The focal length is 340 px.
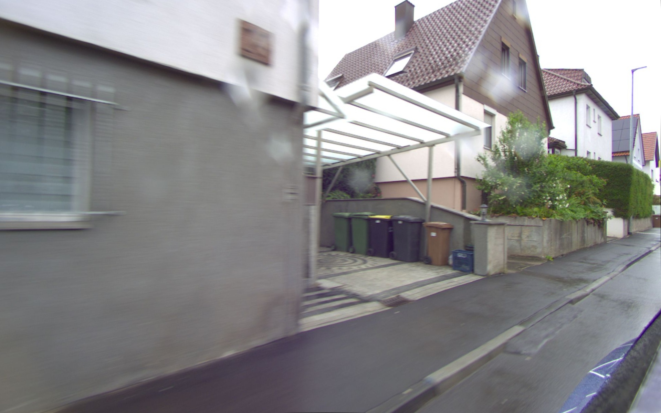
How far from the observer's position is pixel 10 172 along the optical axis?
236 centimetres

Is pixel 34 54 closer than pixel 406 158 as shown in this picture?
Yes

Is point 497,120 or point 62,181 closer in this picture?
point 62,181

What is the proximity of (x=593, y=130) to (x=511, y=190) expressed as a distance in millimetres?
16304

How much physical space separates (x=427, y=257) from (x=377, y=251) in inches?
56.3

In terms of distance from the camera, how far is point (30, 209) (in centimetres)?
231

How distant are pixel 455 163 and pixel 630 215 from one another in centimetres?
1233

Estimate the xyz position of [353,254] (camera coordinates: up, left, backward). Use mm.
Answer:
(-1302, -714, -8852)

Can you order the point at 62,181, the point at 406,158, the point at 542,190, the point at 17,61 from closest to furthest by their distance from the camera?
the point at 17,61, the point at 62,181, the point at 542,190, the point at 406,158

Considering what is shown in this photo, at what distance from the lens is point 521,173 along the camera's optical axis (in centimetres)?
1007

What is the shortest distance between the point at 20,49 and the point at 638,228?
25.0 m

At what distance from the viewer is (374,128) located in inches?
285

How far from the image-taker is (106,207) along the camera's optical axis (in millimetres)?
2449

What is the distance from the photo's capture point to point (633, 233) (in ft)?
56.0

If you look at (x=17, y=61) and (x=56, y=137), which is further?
(x=56, y=137)

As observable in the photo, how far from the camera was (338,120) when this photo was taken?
4622mm

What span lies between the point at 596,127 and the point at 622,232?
27.6ft

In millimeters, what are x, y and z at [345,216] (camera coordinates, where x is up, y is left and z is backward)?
(-391, -553, -9588)

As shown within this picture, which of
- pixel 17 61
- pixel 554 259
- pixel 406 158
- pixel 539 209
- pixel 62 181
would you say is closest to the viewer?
pixel 17 61

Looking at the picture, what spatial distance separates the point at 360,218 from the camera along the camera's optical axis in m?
9.14

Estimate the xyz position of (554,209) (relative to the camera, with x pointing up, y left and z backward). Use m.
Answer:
(-0.18, -6.16, -9.22)

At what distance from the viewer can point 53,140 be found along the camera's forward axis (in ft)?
8.23

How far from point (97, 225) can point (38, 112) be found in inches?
35.7
